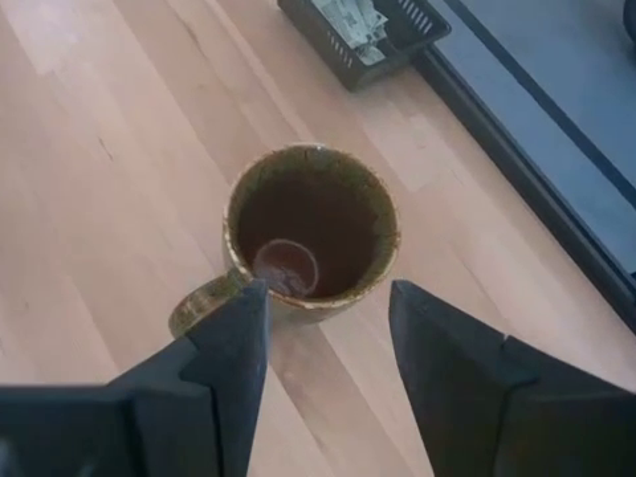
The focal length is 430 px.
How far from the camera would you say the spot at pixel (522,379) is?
The spot at pixel (522,379) sits about 6.5 cm away.
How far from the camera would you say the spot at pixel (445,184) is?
The spot at pixel (445,184) sits about 41.0 cm away.
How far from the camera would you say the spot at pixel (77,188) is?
The spot at pixel (77,188) sits about 32.4 cm away.
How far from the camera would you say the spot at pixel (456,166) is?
The spot at pixel (456,166) sits about 42.1 cm away.
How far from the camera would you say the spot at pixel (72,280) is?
The spot at pixel (72,280) sits about 30.0 cm away.
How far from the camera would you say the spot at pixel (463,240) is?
The spot at pixel (463,240) sits about 39.3 cm away.
